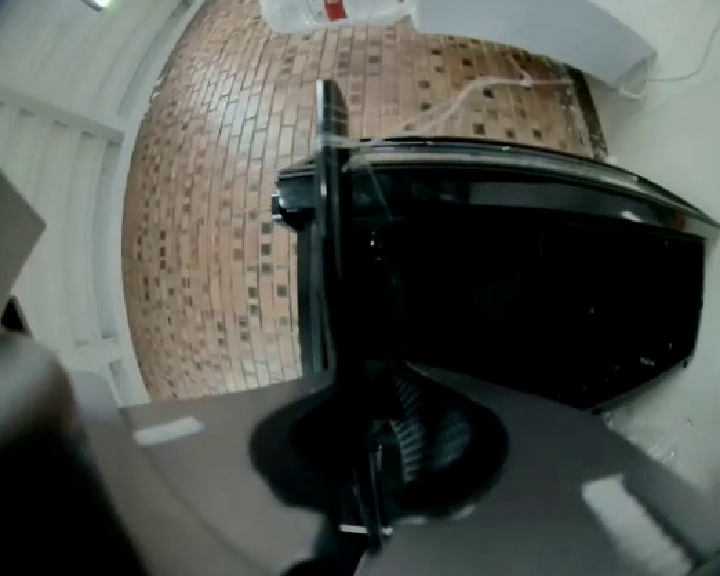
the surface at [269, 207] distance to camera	64 cm
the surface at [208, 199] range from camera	67 cm
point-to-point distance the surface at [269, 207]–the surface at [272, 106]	40 cm
